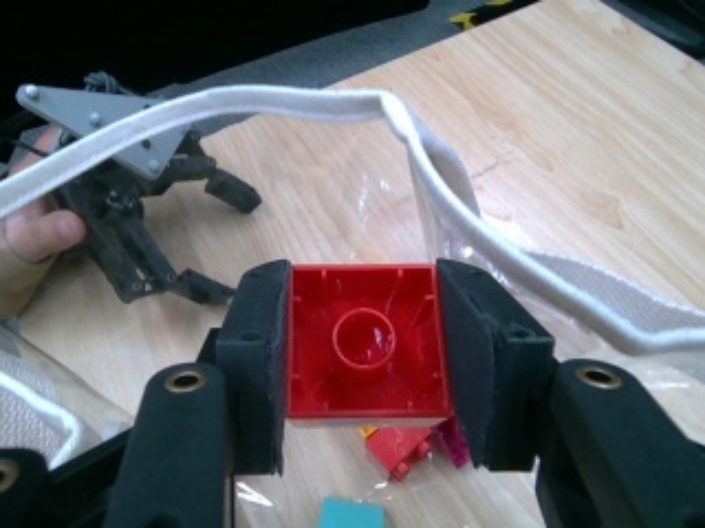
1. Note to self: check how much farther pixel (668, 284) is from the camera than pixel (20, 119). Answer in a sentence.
Measured from the camera, pixel (668, 284) sits behind pixel (20, 119) by 1.7 inches.
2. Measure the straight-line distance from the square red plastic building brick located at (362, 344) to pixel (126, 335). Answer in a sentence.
Taking depth into account, the square red plastic building brick located at (362, 344) and pixel (126, 335) are 10.4 inches apart.
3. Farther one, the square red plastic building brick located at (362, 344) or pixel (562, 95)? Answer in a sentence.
Comparing pixel (562, 95) and the square red plastic building brick located at (362, 344), the more distant object is pixel (562, 95).
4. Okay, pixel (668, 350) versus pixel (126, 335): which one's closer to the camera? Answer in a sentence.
From the camera's viewpoint, the closer of pixel (668, 350) and pixel (126, 335) is pixel (668, 350).
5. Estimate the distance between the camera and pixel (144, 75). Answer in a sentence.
From the look of it, pixel (144, 75) is 48.6 inches from the camera.
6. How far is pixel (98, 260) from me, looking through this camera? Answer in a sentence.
The image puts pixel (98, 260) at a depth of 11.2 inches.
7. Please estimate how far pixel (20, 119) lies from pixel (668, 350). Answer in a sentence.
The real-world distance between pixel (20, 119) and pixel (668, 350) is approximately 13.5 inches.
